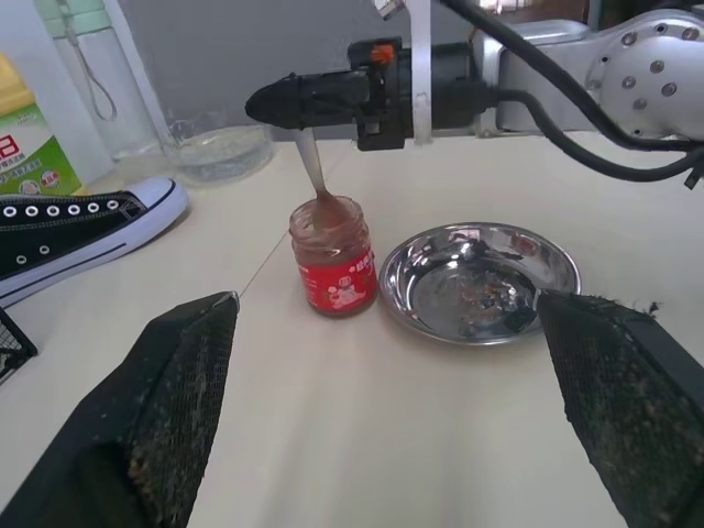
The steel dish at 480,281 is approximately 144mm in width.
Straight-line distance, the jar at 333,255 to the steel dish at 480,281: 120mm.
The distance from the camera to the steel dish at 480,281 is 347mm.
